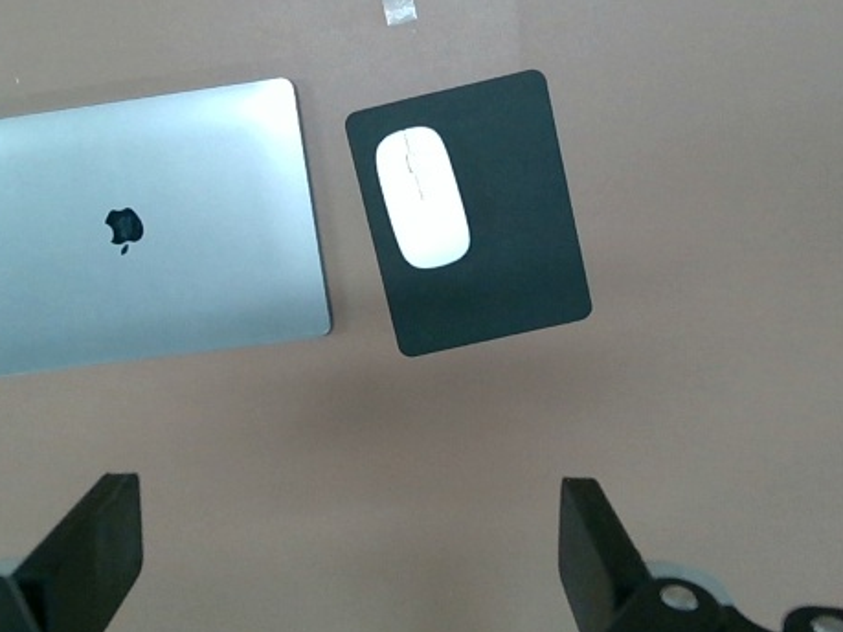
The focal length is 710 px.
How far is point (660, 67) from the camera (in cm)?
55.6
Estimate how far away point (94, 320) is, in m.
0.593
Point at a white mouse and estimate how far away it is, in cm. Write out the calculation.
Position in the image: (417, 180)
Edges: (402, 131), (442, 265)
Span in pixels = √((442 − 402)² + (265 − 131)²) = 140 px
True span ≈ 11.3 cm
Depth = focal length × true span ÷ span in pixels = 710 × 11.3 ÷ 140 = 57.3 cm
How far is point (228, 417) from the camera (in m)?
0.607
